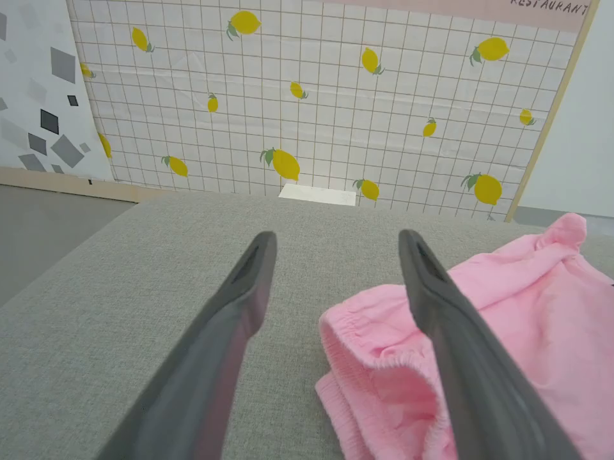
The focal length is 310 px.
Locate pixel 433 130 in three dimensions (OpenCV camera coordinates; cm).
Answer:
(33.6, -26.8, 80.4)

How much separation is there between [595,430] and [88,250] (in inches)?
17.61

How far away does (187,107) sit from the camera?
2.909 feet

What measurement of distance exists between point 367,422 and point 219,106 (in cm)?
87.6

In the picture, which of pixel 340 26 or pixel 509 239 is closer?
pixel 509 239

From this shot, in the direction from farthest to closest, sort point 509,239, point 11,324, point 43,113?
point 43,113 → point 509,239 → point 11,324

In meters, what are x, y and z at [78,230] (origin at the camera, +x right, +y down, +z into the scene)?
(-0.715, 0.000, 1.001)

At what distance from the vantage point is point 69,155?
104.8 centimetres

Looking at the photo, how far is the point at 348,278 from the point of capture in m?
0.29

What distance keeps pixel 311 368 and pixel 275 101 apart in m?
0.77

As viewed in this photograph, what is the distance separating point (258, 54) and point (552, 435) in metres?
0.89

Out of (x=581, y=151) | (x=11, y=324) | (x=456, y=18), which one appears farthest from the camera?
(x=581, y=151)

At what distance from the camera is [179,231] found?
362 millimetres

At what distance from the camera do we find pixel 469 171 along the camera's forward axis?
0.85 m

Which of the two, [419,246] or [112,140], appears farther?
[112,140]

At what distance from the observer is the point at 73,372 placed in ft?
0.71

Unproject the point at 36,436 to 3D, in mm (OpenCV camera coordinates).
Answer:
(-157, 120, 182)

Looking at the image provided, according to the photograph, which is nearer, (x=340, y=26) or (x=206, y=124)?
(x=340, y=26)

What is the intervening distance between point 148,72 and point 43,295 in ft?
2.53

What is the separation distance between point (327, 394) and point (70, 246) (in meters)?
1.01

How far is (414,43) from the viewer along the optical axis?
0.71m

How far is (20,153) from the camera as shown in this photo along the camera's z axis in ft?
3.55

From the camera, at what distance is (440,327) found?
0.08 metres
